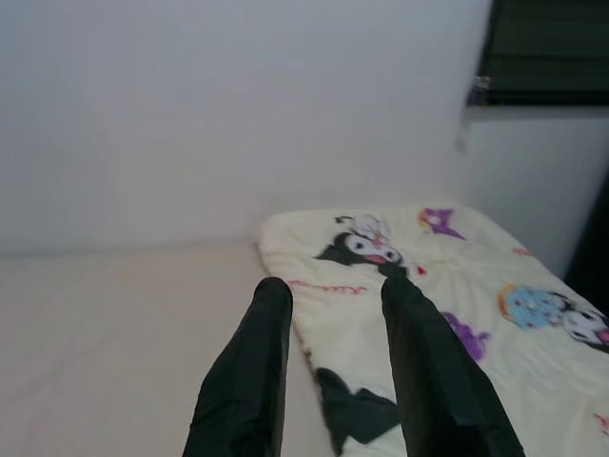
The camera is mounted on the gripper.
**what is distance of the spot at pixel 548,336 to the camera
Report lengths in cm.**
64.7 cm

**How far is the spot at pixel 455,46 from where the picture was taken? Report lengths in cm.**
86.3 cm

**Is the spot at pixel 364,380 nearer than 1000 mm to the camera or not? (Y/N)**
Y

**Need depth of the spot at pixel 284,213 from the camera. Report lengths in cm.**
87.3 cm

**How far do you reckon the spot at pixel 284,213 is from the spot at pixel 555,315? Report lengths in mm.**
559 mm

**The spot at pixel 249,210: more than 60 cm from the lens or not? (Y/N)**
Y

